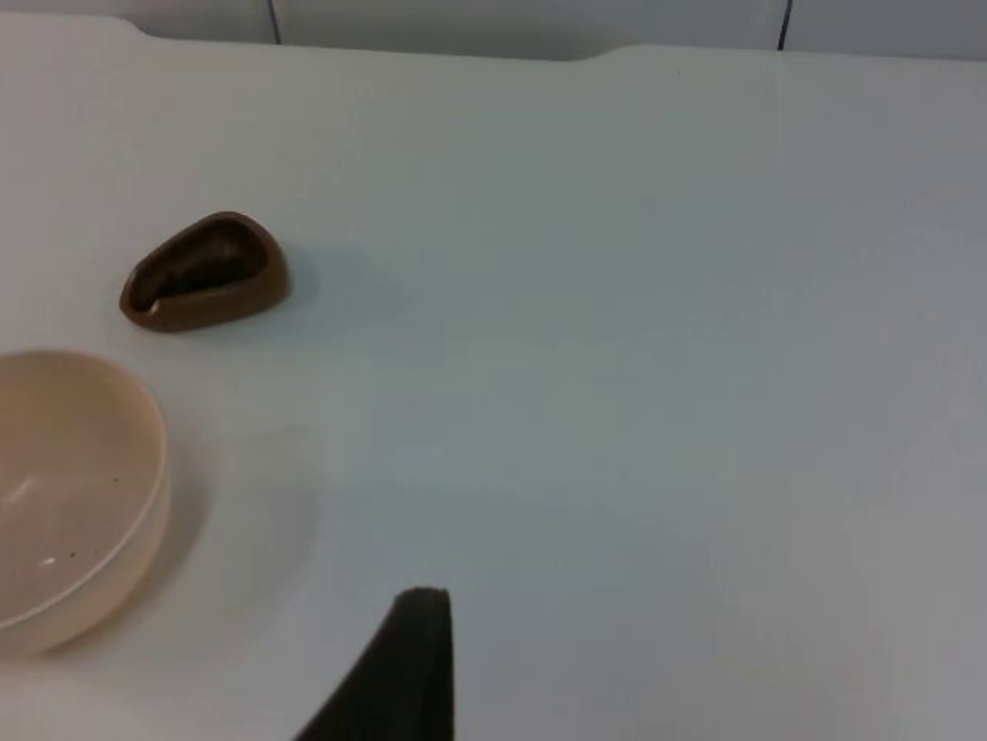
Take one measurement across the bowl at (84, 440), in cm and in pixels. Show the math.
Physical span: about 12.8 cm
Edges: (84, 355), (84, 630)
Span in pixels = 630 - 355 = 275 px
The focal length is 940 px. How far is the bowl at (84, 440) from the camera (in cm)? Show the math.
Depth = focal length * physical span / span in pixels = 940 * 12.8 / 275 = 43.8 cm
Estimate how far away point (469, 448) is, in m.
0.480
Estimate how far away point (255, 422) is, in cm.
49.7
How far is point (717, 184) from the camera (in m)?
0.612
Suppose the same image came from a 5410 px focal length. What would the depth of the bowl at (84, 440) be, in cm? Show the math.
Depth = focal length * physical span / span in pixels = 5410 * 12.8 / 275 = 251.8 cm
